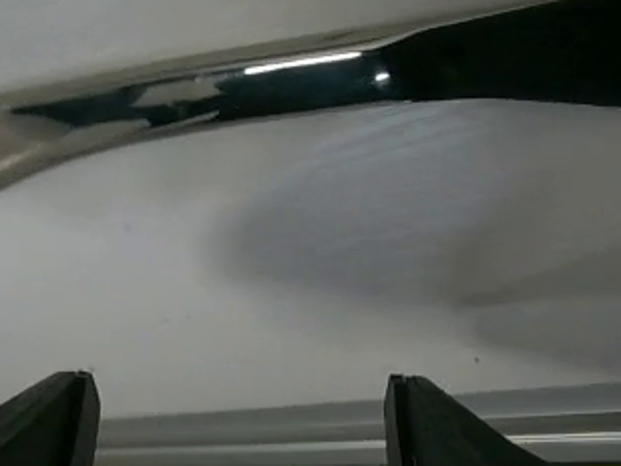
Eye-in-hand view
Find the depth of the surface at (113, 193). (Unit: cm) about 17.1 centimetres
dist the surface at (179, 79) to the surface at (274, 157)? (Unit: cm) about 2.2 centimetres
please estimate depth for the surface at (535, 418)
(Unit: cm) about 17.3 centimetres
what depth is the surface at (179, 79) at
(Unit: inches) about 5.7 inches
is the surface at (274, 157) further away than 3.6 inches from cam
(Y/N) Y
